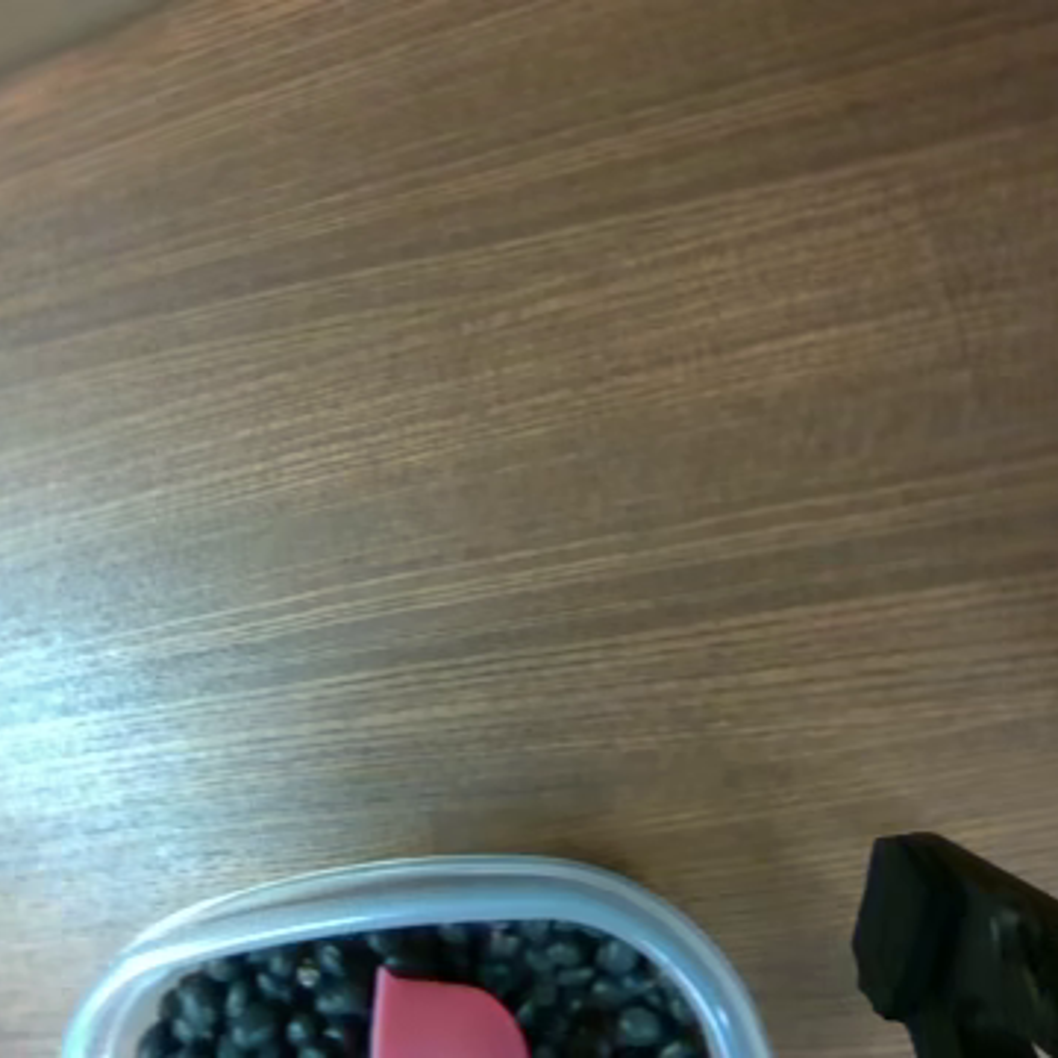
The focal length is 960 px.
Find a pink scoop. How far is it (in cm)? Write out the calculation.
Pixel: (433, 1018)
Edge pixels: (374, 1013), (506, 1013)
Size in pixels = 506 - 374 = 132 px
Real size ~ 3.0 cm
Depth = focal length * real size / size in pixels = 960 * 3.0 / 132 = 21.8 cm
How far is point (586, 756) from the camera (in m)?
0.266
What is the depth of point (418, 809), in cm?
27.8
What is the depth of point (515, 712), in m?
0.273
